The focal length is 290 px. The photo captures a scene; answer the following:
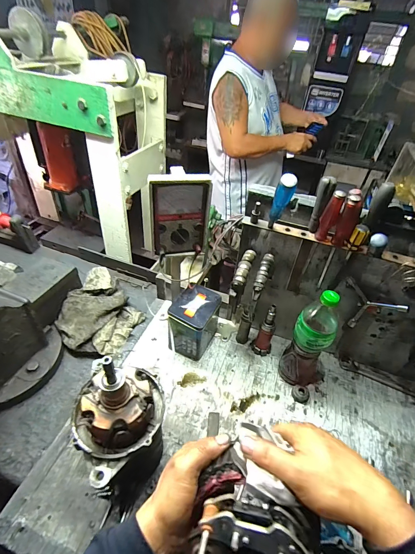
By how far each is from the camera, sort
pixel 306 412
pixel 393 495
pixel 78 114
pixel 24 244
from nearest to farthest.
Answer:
pixel 393 495 < pixel 306 412 < pixel 78 114 < pixel 24 244

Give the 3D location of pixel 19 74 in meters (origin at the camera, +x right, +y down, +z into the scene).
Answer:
(-0.528, -0.568, 0.813)

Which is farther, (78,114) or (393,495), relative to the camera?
(78,114)

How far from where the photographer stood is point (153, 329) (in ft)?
2.588

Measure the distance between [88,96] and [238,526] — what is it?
36.67 inches

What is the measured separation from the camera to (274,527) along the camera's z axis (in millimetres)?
249

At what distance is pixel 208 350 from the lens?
748mm

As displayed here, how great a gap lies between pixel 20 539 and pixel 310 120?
1.712 meters

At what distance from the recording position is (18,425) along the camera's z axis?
0.608 m

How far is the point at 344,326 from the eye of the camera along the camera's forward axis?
683 mm

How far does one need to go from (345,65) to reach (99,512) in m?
2.923

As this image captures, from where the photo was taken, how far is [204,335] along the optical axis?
29.73 inches

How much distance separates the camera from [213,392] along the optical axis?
0.666 m

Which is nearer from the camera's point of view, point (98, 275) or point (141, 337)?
point (141, 337)

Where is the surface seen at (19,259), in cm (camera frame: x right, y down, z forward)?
(-65.3, -6.2, 100.7)

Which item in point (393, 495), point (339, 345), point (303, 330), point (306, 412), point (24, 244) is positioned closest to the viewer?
point (393, 495)

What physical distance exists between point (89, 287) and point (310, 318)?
0.580 metres

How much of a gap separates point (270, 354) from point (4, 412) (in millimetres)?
619

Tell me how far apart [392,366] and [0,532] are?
33.57 inches

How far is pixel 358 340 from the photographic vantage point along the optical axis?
0.704 metres

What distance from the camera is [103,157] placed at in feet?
2.897

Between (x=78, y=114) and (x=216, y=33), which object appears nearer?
(x=78, y=114)

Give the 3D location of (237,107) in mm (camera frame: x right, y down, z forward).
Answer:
(125, -694, 1189)
